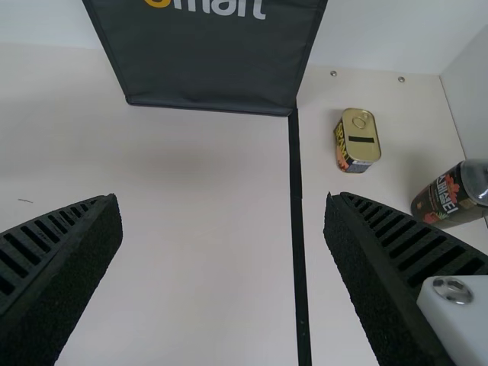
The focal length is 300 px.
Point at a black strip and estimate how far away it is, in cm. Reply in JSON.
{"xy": [296, 191], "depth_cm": 48.0}
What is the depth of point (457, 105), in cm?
56.3
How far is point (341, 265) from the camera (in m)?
0.098
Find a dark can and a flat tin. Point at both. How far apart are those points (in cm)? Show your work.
Dark can: at (449, 195), depth ≈ 39.5 cm
Flat tin: at (359, 140), depth ≈ 47.4 cm
Gap across the image ≈ 12.4 cm
Depth gap = 47.4 − 39.5 = 7.9 cm
Straight-line distance = √(gap across the image² + depth gap²) = √(12.4² + 7.9²) = 14.7 cm
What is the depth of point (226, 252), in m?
0.430
